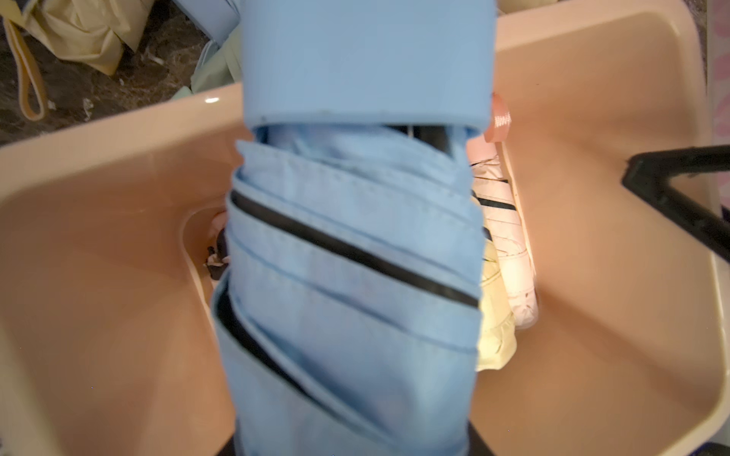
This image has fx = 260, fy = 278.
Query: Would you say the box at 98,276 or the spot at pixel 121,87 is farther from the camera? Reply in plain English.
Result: In this photo, of the box at 98,276 and the spot at pixel 121,87, the more distant one is the spot at pixel 121,87.
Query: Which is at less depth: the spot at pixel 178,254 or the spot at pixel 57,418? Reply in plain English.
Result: When the spot at pixel 178,254 and the spot at pixel 57,418 are compared by distance to the camera, the closer is the spot at pixel 57,418.
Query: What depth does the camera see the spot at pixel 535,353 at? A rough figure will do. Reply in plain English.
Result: The spot at pixel 535,353 has a depth from the camera of 20 cm.
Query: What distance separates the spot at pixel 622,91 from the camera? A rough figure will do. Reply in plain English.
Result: From the viewpoint of this photo, the spot at pixel 622,91 is 14 cm away.
